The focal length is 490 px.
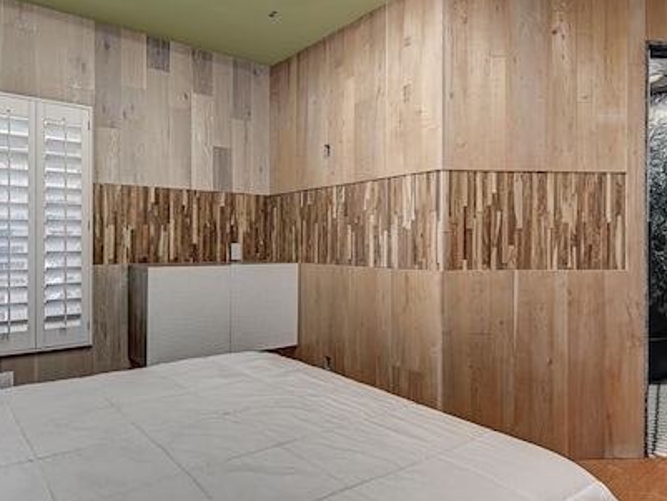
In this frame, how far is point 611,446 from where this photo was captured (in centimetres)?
299

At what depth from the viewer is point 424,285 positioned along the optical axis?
2.86m

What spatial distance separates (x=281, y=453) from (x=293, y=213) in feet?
8.74

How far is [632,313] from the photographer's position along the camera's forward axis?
2.99 m

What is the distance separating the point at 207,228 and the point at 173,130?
2.50 feet

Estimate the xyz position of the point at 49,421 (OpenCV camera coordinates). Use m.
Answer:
(-0.91, 0.55, 1.49)

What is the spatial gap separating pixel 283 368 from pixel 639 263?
6.98ft

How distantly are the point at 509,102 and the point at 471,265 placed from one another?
0.93 meters

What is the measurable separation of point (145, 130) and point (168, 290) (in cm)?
115

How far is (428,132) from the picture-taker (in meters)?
2.83

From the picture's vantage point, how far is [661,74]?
4.71m

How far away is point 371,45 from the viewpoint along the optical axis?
315 cm

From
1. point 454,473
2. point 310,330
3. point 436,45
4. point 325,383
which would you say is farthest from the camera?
point 310,330

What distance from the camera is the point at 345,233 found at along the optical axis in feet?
11.1

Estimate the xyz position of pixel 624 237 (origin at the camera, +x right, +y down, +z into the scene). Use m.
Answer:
(1.62, -0.08, 2.97)

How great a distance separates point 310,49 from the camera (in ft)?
11.9

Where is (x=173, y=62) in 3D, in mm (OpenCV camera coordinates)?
(-1160, -1357, 3426)

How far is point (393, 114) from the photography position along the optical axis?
304 cm

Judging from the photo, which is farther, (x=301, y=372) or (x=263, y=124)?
(x=263, y=124)

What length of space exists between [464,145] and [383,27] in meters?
0.94

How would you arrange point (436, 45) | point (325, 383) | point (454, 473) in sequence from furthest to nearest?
1. point (436, 45)
2. point (325, 383)
3. point (454, 473)

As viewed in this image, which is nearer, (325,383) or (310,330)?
(325,383)
